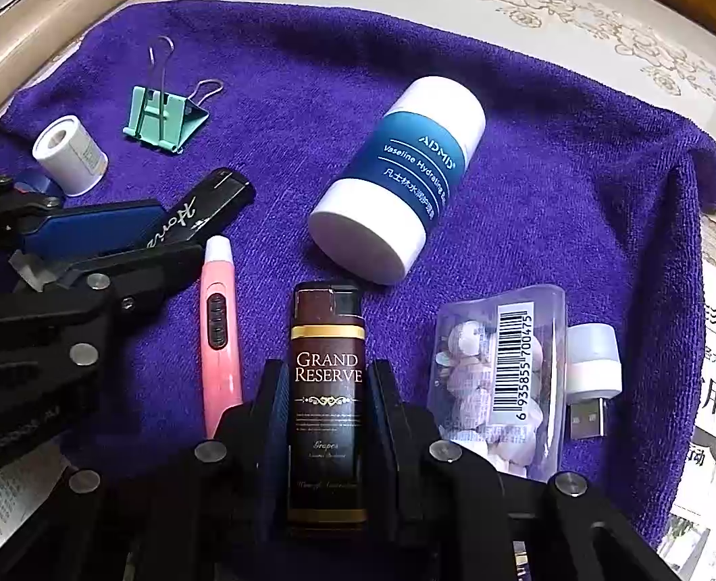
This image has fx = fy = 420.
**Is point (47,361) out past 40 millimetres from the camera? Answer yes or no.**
Yes

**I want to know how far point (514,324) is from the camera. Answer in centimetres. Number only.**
10.0

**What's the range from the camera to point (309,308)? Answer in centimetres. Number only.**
12.9

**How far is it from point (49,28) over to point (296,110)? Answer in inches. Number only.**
11.1

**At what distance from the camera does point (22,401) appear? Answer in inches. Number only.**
2.5

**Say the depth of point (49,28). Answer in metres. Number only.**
0.234

